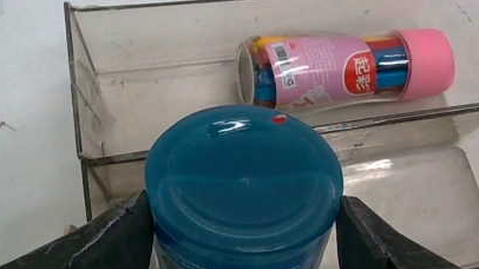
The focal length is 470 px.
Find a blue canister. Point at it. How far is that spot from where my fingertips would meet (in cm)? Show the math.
Where the fingertips would meet: at (245, 206), depth ≈ 14.9 cm
Blue canister: at (243, 179), depth ≈ 13.8 cm
Ahead = object depth − fingertip depth = 13.8 − 14.9 = -1.1 cm
Right of the fingertips ≈ 0.0 cm
Down from the fingertips ≈ -0.9 cm
Straight-line distance = √(ahead² + right² + down²) = √((-1.1)² + 0.0² + (-0.9)²) = 1.4 cm
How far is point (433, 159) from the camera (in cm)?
29.5
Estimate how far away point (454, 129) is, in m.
0.278
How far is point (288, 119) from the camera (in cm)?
15.5
